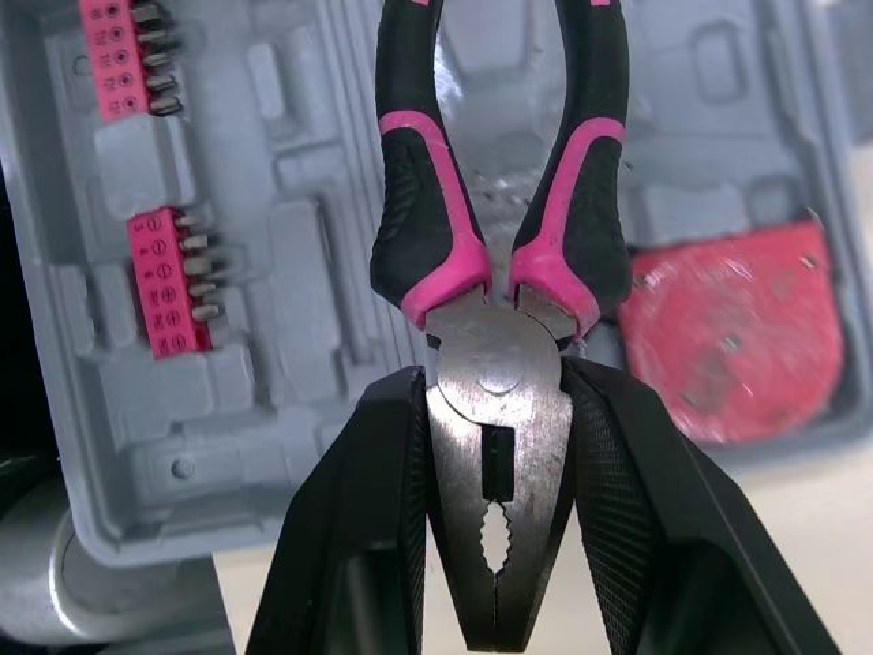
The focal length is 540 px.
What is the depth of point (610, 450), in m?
0.07
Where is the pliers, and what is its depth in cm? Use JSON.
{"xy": [494, 358], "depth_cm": 8.6}
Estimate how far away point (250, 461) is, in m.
0.17
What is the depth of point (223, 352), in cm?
16.9
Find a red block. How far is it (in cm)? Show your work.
Position in the image: (723, 341)
Edge pixels: (627, 360), (837, 319)
Apparent span = sqrt((837 - 627)^2 + (360 - 319)^2) = 214 px
True span: about 5.6 cm
Distance from the camera = focal length * true span / apparent span = 540 * 5.6 / 214 = 14.1 cm
